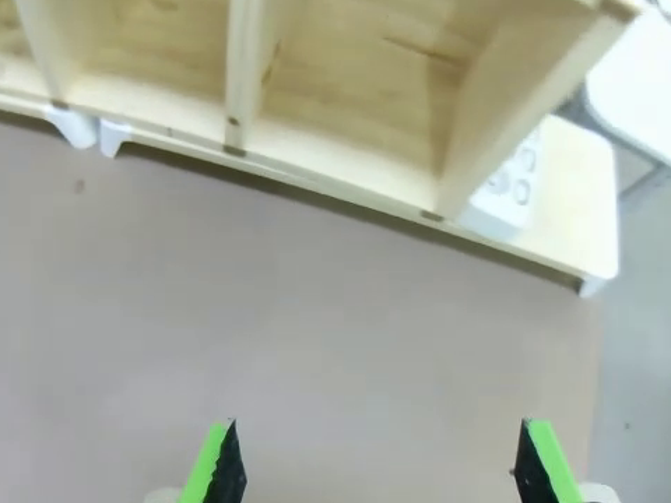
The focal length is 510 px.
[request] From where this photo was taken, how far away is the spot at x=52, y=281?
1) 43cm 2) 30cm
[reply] 1
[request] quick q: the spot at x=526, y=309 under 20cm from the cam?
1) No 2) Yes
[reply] 1
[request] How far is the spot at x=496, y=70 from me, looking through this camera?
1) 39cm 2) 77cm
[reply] 1
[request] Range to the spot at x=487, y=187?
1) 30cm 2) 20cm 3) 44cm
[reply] 3
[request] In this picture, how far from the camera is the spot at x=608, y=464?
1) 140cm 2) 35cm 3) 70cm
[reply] 1
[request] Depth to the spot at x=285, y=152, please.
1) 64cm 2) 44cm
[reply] 2
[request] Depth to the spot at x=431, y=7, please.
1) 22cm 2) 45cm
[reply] 2
